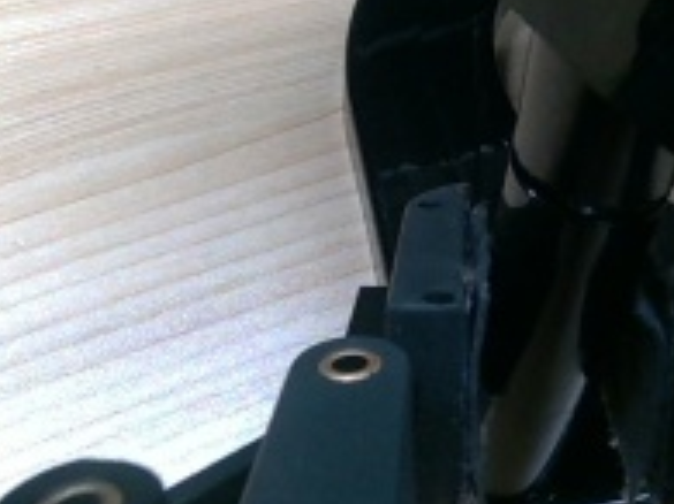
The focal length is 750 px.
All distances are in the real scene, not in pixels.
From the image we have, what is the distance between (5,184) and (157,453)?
0.250 ft

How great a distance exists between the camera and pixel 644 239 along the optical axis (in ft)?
0.26

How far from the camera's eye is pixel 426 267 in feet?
0.27

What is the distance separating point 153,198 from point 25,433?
56 mm

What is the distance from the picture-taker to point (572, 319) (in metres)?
0.08

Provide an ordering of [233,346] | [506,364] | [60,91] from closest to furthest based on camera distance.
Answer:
1. [506,364]
2. [233,346]
3. [60,91]

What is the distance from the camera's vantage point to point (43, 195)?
6.83 inches

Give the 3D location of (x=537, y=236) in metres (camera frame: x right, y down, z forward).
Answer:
(0.022, -0.002, 0.081)

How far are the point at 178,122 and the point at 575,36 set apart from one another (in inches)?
5.76

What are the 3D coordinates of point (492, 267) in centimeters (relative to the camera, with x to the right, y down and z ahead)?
(1.9, 0.2, 8.8)

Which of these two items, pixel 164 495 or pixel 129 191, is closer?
pixel 164 495

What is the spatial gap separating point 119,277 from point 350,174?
0.179 ft

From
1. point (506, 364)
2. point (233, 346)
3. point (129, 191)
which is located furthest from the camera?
point (129, 191)

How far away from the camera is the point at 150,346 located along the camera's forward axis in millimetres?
148

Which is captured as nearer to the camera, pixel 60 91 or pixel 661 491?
pixel 661 491

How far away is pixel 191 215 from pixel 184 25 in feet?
0.24

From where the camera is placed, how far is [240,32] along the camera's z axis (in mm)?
212

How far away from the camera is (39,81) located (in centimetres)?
19.8

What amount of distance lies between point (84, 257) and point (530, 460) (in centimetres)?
10.3

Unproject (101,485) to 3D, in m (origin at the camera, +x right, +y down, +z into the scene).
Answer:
(-0.018, 0.018, 0.064)

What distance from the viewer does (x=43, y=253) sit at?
0.533ft

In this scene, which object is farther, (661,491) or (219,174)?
(219,174)

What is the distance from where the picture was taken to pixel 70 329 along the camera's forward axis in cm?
15.1
